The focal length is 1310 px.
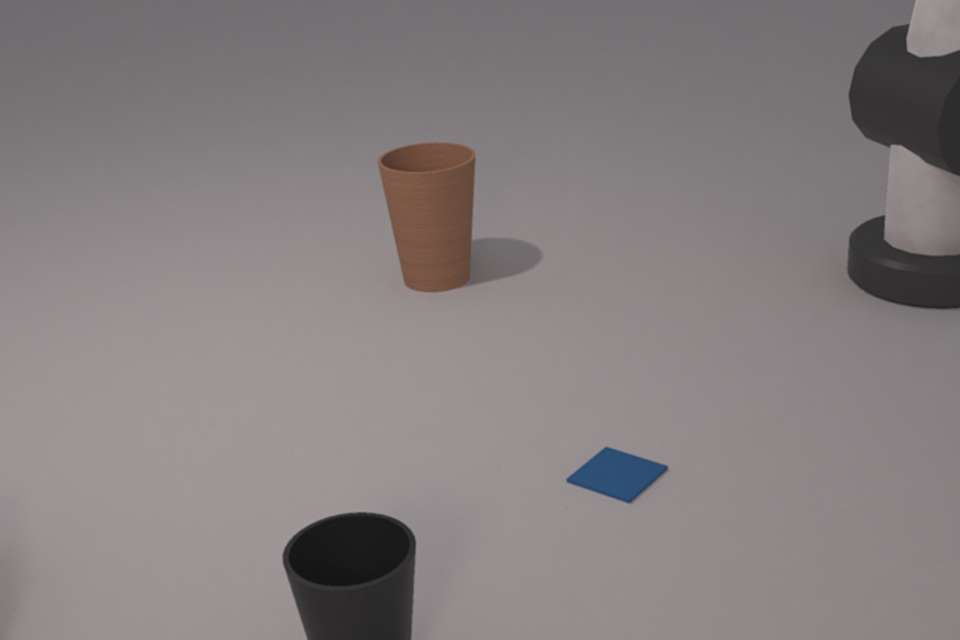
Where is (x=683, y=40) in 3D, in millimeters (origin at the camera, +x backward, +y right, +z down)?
(-1847, 288, -395)

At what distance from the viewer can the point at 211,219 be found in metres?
1.30

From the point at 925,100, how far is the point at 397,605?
0.57m

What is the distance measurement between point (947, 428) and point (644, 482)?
208 mm

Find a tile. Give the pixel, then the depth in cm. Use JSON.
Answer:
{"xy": [617, 474], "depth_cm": 81.7}

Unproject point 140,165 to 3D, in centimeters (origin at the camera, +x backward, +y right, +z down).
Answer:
(-147.8, -38.4, -17.5)

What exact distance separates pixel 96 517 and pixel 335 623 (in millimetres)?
264

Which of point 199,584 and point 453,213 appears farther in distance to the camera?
point 453,213

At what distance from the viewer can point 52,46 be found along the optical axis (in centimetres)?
208.4

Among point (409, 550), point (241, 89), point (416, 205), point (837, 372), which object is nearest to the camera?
point (409, 550)

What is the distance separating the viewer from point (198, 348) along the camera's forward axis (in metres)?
1.03

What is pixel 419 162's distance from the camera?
1.12m

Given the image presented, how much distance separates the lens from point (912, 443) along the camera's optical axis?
2.733 feet

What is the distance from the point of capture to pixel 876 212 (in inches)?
47.24

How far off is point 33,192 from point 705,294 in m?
0.76

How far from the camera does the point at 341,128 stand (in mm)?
1560

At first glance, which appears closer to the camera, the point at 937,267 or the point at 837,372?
the point at 837,372

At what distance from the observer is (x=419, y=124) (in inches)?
61.16
